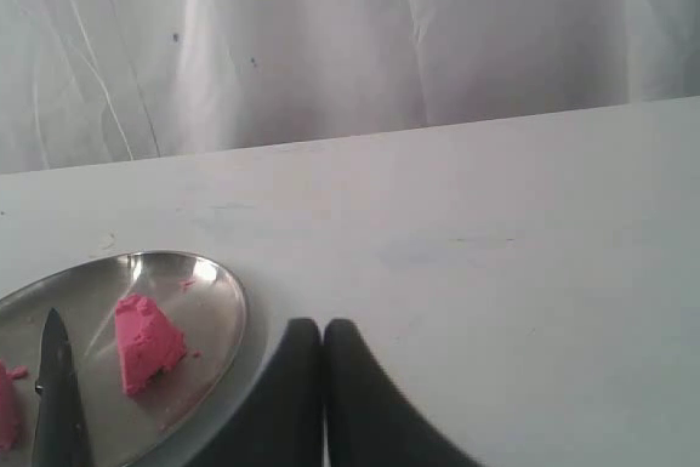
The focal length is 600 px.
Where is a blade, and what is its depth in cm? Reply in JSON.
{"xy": [57, 368], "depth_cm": 40.0}
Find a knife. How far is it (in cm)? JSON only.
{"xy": [62, 448], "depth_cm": 32.4}
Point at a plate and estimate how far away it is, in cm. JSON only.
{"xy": [197, 292], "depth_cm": 47.2}
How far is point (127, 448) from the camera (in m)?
0.347
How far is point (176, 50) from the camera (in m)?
0.777
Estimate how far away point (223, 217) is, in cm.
60.2
